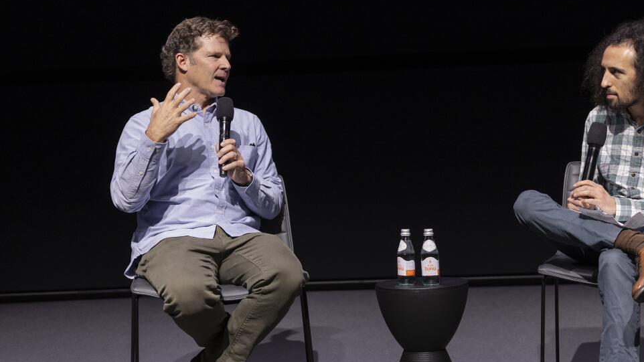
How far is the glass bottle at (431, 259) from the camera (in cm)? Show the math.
Opposite edges: (428, 228), (431, 284)
True span ≈ 17.3 cm
Span in pixels = sqrt((431 - 428)^2 + (284 - 228)^2) = 56 px
Focal length ≈ 830 px
Distance = focal length * true span / span in pixels = 830 * 17.3 / 56 = 256.4 cm
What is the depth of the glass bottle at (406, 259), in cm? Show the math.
Opposite edges: (406, 228), (406, 283)
True span ≈ 16.8 cm
Span in pixels = 283 - 228 = 55 px
Distance = focal length * true span / span in pixels = 830 * 16.8 / 55 = 253.5 cm
